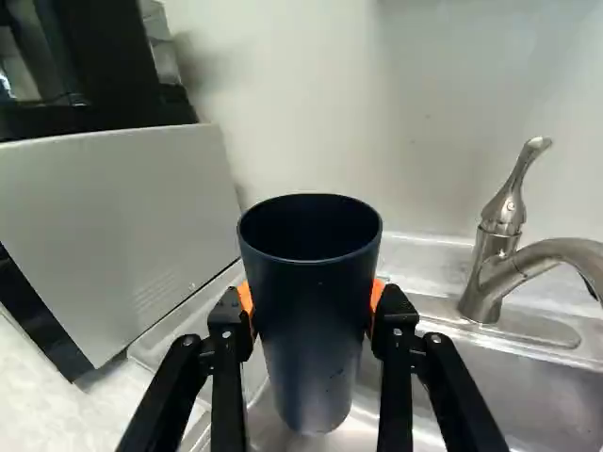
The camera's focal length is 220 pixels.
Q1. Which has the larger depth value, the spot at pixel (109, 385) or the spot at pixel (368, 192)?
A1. the spot at pixel (368, 192)

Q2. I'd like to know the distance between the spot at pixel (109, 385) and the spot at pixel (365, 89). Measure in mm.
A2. It comes to 602 millimeters.

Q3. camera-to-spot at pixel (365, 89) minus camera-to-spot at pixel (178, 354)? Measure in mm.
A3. About 270 millimeters further away.

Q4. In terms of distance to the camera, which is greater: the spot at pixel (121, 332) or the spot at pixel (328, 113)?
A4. The more distant is the spot at pixel (328, 113).

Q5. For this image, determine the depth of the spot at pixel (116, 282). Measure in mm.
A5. It's 317 millimeters away.

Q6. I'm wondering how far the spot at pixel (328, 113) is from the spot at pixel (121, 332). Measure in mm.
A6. My estimate is 496 millimeters.

